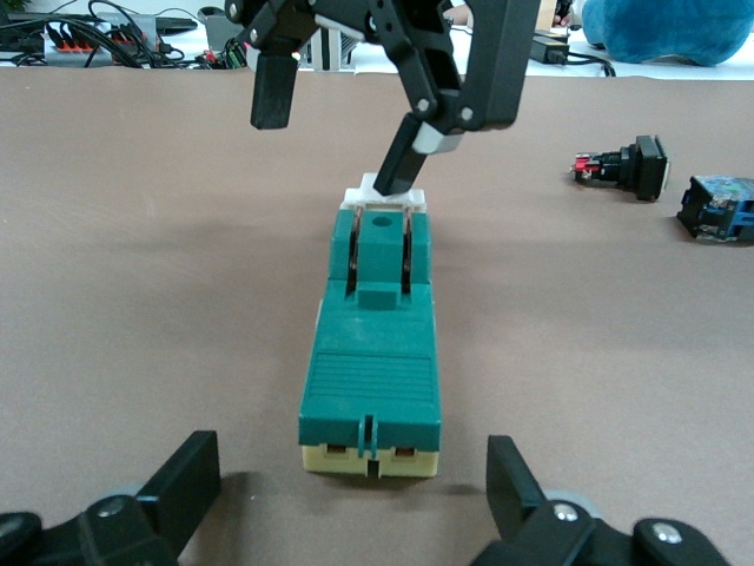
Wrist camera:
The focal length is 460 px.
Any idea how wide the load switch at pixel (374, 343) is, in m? 0.043 m
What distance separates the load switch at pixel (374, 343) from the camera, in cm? 15.9 cm
